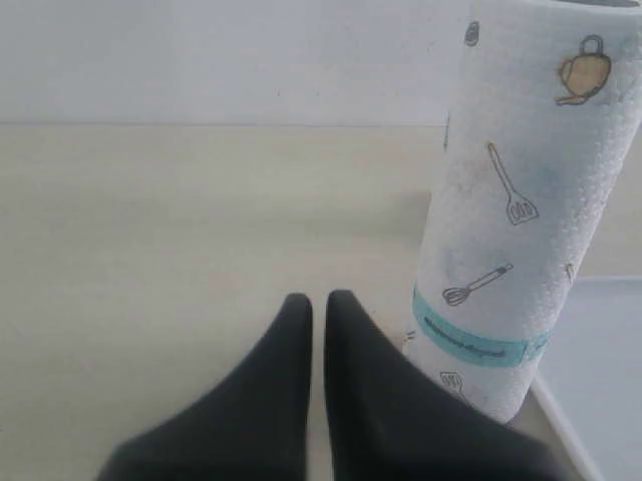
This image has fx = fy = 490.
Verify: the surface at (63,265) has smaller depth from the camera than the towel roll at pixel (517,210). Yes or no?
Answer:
no
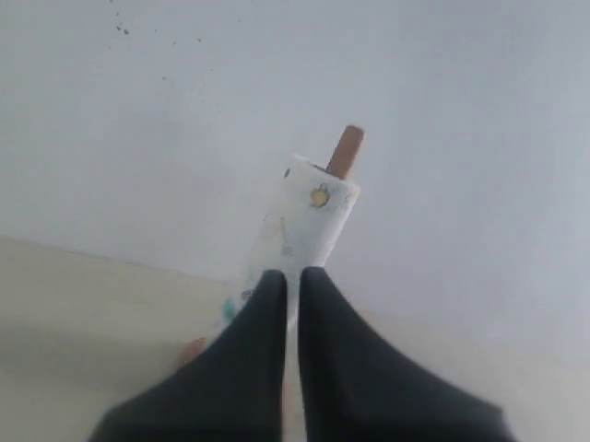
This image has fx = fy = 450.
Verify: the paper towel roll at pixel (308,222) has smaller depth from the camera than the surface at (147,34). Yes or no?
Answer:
yes
